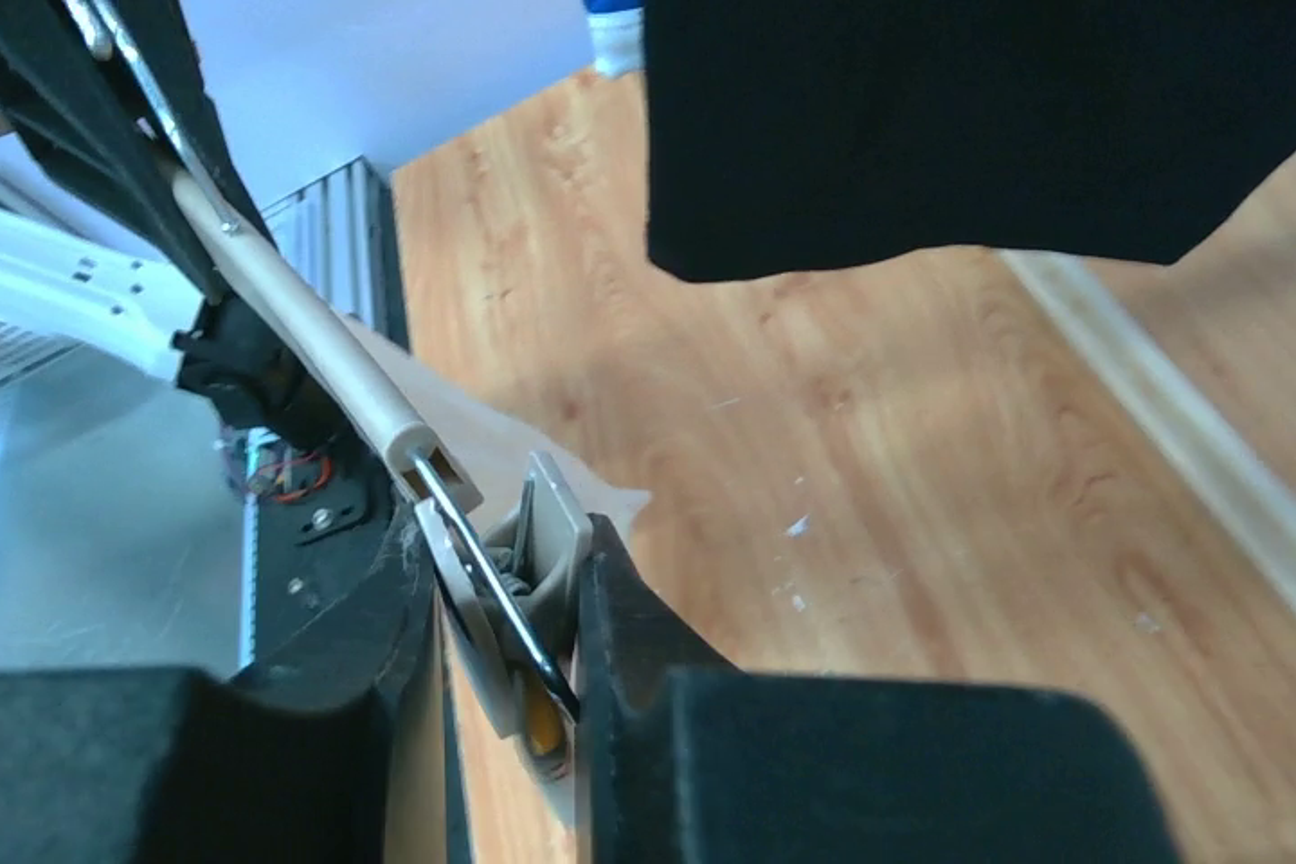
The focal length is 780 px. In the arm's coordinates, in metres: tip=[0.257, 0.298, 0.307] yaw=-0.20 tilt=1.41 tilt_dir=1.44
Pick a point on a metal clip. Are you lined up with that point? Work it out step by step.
Metal clip: at (495, 580)
Going straight down, the gripper lands at: (527, 529)
Gap right in the image ≈ 0.011 m, ignoring height (the point only appears left of the landing spot because of the viewpoint)
Gap up in the image ≈ -0.022 m
Image right, in the arm's axes = (cos(yaw), sin(yaw)) = (cos(-0.20), sin(-0.20)) = (0.980, -0.199)
Image up, in the arm's axes = (-sin(yaw), cos(yaw)) = (0.199, 0.980)
Move = gap right × image right + gap up × image up = 0.011 × (0.980, -0.199) + (-0.022) × (0.199, 0.980) = (0.006, -0.024) m
New position = tip + move = (0.257, 0.298) + (0.006, -0.024) = (0.263, 0.274) m
Distance to move = √(0.006² + (-0.024)²) = 0.025 m
Lined up (within 0.02 m)? 0.025 ≥ 0.02, so no
